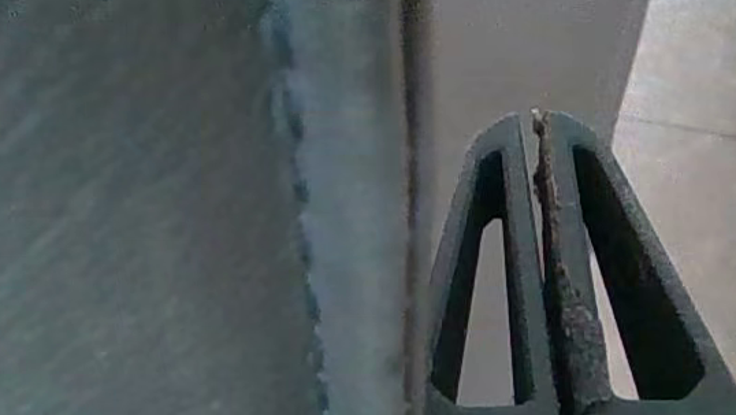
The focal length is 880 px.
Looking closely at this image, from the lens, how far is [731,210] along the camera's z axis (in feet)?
3.451

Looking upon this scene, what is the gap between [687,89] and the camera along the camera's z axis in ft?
3.998

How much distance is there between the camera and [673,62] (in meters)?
1.260

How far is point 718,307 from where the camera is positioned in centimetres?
94.7
